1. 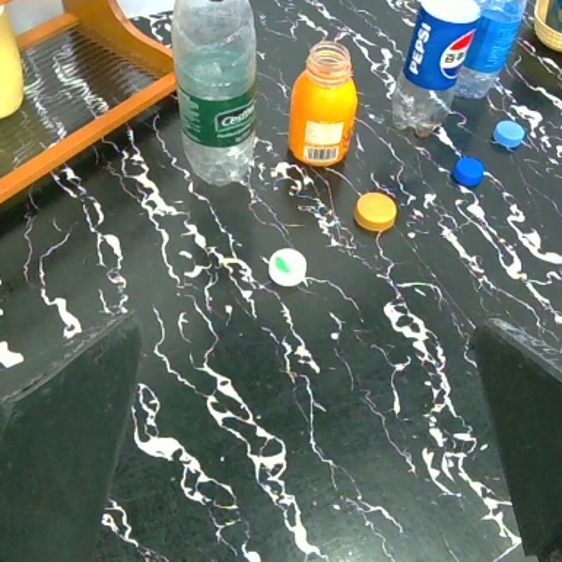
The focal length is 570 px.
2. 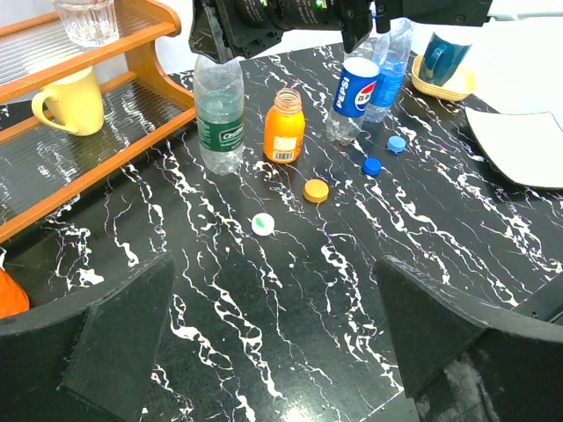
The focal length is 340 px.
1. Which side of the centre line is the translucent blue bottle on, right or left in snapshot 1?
right
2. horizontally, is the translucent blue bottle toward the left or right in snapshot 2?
right
